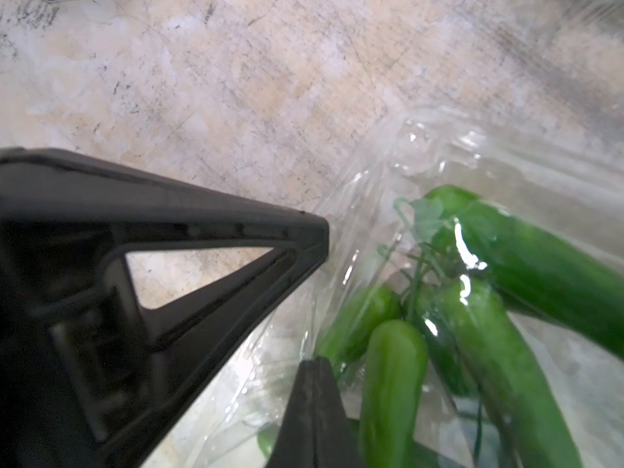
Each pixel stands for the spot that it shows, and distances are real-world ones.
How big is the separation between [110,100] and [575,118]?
24.5 centimetres

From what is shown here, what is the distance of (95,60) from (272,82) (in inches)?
4.24

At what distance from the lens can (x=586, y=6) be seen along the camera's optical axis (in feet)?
0.43

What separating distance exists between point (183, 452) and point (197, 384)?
3.99 inches

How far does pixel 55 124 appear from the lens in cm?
16.1

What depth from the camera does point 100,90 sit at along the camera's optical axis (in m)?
0.16

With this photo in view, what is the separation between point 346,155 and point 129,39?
0.14m

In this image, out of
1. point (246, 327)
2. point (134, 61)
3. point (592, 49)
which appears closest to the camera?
point (246, 327)

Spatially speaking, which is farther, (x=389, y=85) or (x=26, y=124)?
(x=26, y=124)

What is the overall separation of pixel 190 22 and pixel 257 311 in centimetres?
15.6

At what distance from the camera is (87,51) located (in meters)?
0.16

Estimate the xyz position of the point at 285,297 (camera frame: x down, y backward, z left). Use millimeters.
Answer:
(20, -99, 9)

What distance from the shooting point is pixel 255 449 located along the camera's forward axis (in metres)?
0.15

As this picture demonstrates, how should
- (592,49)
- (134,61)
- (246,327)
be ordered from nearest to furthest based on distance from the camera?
(246,327)
(592,49)
(134,61)

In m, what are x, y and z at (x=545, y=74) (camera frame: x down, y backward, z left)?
(-0.073, -0.133, -0.114)

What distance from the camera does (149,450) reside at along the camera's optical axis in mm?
77

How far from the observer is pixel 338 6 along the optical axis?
144 millimetres

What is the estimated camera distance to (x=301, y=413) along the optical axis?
7.2 cm

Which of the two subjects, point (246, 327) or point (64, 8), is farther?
point (64, 8)

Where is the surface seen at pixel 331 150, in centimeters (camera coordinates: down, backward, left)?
(-4.1, -14.4, -1.0)

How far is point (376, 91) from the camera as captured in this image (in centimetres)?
14.1

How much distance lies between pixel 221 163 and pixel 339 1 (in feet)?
0.34
